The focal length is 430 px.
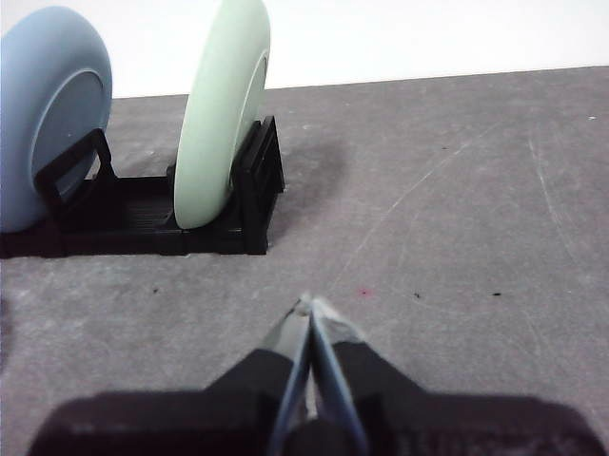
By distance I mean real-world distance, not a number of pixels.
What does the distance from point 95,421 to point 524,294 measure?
0.993 feet

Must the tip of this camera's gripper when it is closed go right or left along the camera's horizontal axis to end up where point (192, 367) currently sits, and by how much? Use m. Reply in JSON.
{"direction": "left", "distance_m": 0.076}

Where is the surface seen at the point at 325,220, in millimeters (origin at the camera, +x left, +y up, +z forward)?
(-13, 5, 402)

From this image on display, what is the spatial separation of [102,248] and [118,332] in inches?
4.31

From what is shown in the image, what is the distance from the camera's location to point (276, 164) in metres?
0.44

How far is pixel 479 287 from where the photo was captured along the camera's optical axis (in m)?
0.31

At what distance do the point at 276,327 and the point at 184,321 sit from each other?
223mm

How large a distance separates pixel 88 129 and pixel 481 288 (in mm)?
385

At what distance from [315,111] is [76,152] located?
352mm

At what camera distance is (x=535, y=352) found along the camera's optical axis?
0.26m

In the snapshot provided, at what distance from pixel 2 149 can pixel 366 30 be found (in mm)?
578

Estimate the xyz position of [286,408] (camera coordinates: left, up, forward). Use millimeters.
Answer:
(5, -36, 85)

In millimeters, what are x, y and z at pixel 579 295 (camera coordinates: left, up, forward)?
(-182, -47, 293)

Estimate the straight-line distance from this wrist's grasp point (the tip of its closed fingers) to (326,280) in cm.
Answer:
19.8

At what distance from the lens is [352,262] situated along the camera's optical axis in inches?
13.65

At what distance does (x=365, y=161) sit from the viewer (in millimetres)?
499

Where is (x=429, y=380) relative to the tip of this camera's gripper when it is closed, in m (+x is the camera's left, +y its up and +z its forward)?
(-0.068, -0.064, 0.117)

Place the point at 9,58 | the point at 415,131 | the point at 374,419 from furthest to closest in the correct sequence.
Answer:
the point at 415,131
the point at 9,58
the point at 374,419

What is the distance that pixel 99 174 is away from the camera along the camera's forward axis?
454mm

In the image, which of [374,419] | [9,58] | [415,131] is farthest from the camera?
[415,131]

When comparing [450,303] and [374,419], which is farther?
[450,303]

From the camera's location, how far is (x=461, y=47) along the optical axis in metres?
0.71

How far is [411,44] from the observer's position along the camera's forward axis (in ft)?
2.35

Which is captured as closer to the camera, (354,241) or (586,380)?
(586,380)

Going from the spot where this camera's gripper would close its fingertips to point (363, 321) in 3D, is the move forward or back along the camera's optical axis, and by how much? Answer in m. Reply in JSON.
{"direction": "forward", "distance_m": 0.160}

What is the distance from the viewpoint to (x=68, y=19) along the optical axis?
34.0cm
